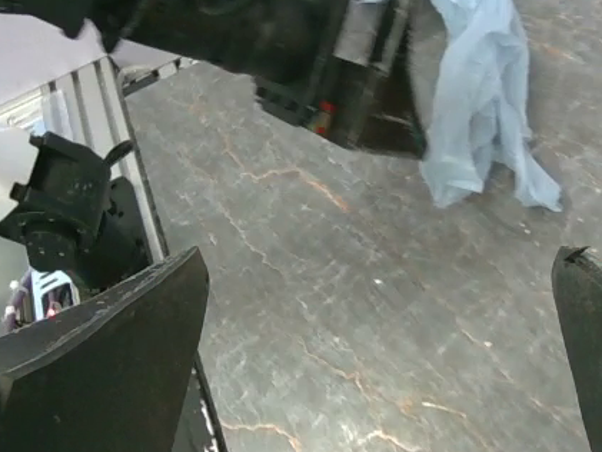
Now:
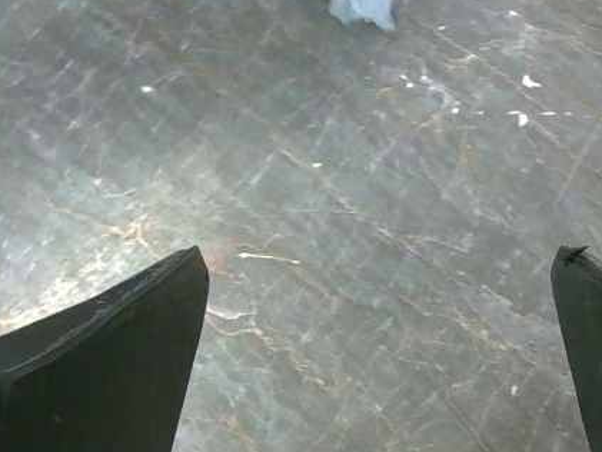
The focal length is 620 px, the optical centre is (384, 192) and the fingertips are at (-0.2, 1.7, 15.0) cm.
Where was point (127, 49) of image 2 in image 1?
[370, 255]
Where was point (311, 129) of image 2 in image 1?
[486, 317]
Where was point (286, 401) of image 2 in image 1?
out of view
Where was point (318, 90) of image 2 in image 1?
[494, 290]
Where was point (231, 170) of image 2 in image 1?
[426, 341]
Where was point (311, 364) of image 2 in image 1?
out of view
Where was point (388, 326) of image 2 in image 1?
out of view
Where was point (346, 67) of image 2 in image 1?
[517, 275]
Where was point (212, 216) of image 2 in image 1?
[408, 372]
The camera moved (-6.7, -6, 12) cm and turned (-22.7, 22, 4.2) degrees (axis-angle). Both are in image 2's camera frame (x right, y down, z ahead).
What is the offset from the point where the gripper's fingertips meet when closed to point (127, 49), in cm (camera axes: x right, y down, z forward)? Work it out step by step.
Same point in image 1: (370, 255)
Lens distortion: small
Without the rotation = (370, 255) rotated by (22.7, -22, -4.2) degrees = (103, 6)
Disparity in y = 6 - 49 = -43 px
Pixels from centre = 6 - 192 = -186 px
Depth = (focal length · move down - pixels from centre · move ahead) / disparity = (620 · (-6) - (-186) · 12) / (-43) = (-3720 - (-2232)) / (-43) = -1488 / (-43) = 34.6 cm
Right of the camera ≈ -14.5 cm
Down from the camera ≈ -8.1 cm
From the fingertips = (right, down, depth) - fingertips = (-14.5, -8.1, 34.6) - (-0.2, 1.7, 15.0) = (-14.3, -9.8, 19.6) cm
Would closing now pinch that exact spot? no
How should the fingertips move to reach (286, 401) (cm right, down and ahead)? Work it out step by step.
Same point in image 1: out of view, so can't triangulate
Depth by eye ≈ 32.9 cm
Right of the camera = (x - centre x) · depth / focal length = (286 - 384) · 32.9 / 620 = -5.2 cm
Down from the camera = (y - centre y) · depth / focal length = (401 - 192) · 32.9 / 620 = 11.1 cm
From the fingertips = (right, down, depth) - fingertips = (-5.2, 11.1, 32.9) - (-0.2, 1.7, 15.0) = (-5.0, 9.4, 17.9) cm
Would closing now pinch that exact spot? no
